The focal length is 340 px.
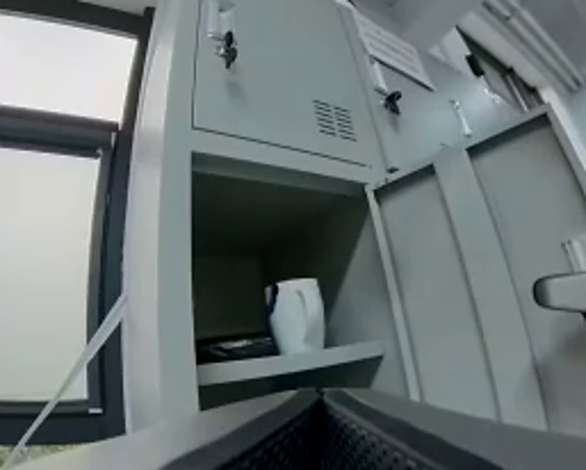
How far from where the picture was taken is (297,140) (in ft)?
1.426

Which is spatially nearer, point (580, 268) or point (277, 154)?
point (580, 268)

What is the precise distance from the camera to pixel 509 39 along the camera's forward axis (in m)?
4.355

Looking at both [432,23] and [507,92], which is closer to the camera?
[432,23]

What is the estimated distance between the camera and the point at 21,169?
0.881m

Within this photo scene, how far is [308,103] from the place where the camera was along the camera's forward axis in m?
0.474

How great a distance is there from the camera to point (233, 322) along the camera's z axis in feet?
2.343

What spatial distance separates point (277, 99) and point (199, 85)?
0.351 ft

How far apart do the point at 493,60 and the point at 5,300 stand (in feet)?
20.836

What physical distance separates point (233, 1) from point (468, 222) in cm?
48.3

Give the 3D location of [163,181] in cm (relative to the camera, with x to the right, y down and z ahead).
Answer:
(-12.6, -5.1, 32.0)

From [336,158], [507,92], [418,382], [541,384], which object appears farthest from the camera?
[507,92]

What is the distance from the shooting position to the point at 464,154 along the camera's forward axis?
0.384 metres

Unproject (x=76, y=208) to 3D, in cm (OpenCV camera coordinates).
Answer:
(-63.8, -7.4, 92.8)

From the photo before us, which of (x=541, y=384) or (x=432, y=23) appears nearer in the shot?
(x=541, y=384)

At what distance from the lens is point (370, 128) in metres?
0.524

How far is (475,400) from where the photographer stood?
1.064 ft

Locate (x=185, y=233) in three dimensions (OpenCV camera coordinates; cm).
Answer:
(-10.0, -0.1, 31.6)

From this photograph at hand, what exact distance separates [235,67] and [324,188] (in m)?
0.203

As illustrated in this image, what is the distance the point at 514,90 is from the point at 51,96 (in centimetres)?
612.0

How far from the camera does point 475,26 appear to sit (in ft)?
13.551

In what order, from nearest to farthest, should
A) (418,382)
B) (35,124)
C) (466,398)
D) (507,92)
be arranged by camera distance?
(466,398)
(418,382)
(35,124)
(507,92)

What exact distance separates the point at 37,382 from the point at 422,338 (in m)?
0.905
